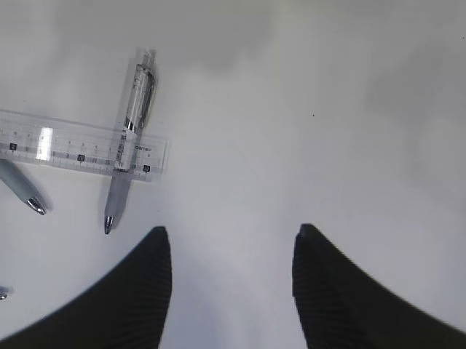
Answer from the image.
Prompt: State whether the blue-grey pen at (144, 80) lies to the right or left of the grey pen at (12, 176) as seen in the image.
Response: Right.

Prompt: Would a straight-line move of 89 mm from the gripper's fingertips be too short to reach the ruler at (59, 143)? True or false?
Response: True.

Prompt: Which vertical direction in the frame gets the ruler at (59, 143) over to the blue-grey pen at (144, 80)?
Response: Up.

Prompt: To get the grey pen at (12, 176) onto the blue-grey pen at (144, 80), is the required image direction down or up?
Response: Up.

